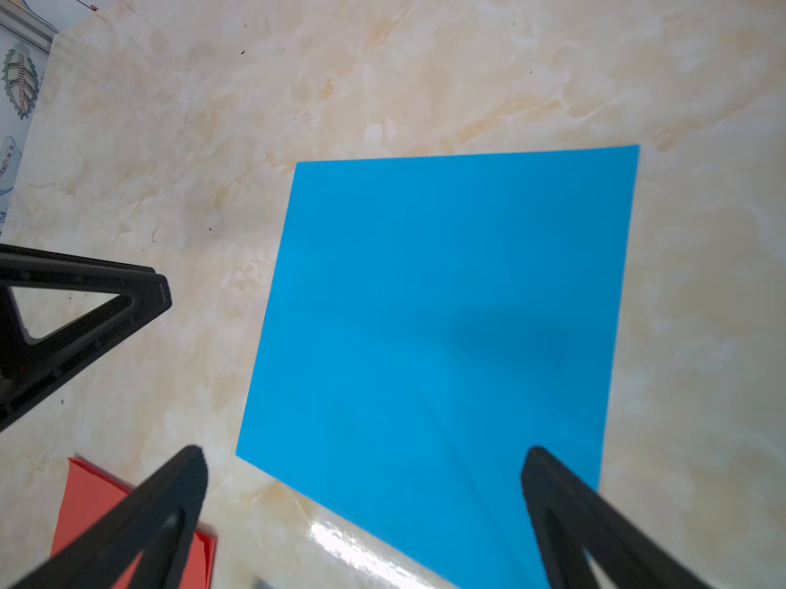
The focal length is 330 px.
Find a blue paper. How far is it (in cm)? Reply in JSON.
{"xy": [435, 354], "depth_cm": 16.6}
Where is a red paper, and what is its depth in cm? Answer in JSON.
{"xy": [95, 494], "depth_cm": 27.2}
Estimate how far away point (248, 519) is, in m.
0.201
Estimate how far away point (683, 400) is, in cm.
12.2
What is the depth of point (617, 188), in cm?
14.3
